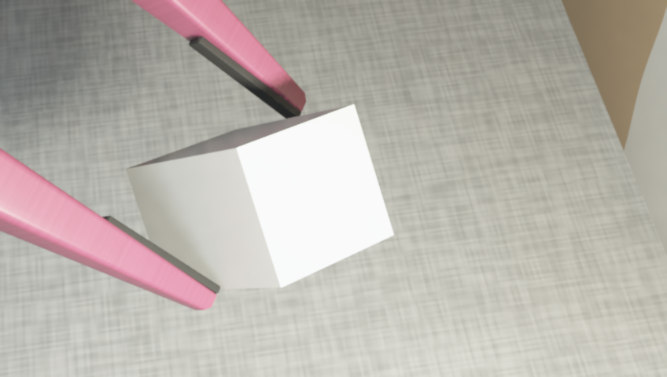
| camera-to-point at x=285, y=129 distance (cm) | 32 |
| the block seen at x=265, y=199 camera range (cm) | 31 |
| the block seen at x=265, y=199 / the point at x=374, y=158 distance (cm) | 34 |
